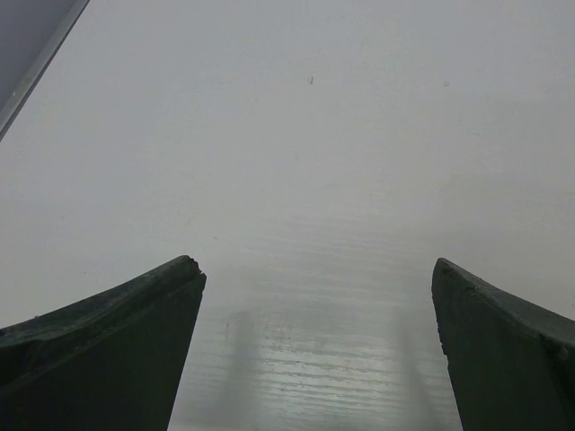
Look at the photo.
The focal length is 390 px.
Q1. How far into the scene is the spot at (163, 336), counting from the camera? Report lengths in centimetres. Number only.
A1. 11.7

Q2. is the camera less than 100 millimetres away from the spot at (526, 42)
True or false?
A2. False

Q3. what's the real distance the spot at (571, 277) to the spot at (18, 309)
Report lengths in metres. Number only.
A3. 0.279

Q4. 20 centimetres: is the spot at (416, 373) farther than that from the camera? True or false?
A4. False

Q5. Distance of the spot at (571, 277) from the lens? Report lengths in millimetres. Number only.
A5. 181

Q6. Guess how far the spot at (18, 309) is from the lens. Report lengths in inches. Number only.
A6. 8.2

